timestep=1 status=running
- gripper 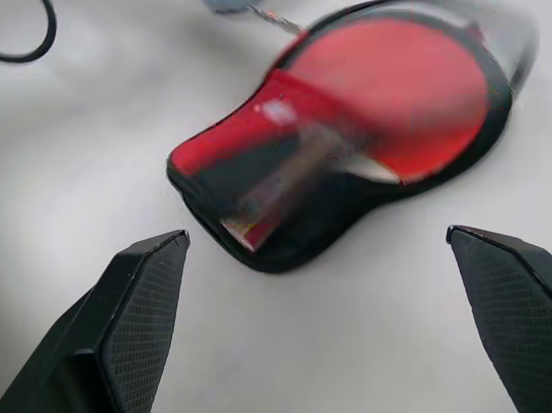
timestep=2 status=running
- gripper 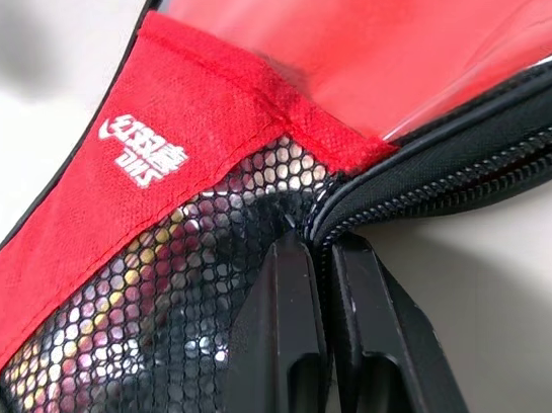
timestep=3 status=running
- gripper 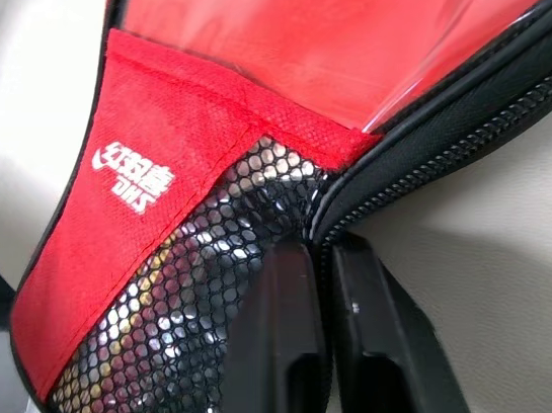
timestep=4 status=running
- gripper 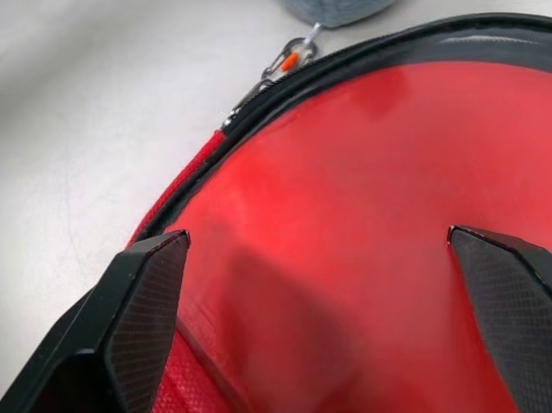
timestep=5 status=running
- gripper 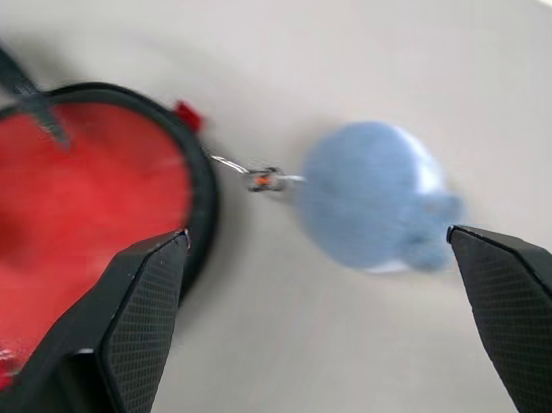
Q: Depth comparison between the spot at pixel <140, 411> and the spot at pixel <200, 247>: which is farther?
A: I'd go with the spot at pixel <200, 247>.
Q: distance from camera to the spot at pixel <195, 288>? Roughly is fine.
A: 245mm or so.
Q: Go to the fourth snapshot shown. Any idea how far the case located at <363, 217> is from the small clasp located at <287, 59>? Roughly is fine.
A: Roughly 90mm.
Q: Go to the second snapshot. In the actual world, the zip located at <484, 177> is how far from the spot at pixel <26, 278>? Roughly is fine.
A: Roughly 128mm.
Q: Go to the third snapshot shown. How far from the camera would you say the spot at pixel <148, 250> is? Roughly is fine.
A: Maybe 109mm.
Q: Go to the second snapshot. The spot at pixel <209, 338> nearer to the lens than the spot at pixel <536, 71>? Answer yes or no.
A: No
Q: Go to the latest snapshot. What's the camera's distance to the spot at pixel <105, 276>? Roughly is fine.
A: Roughly 73mm from the viewpoint.
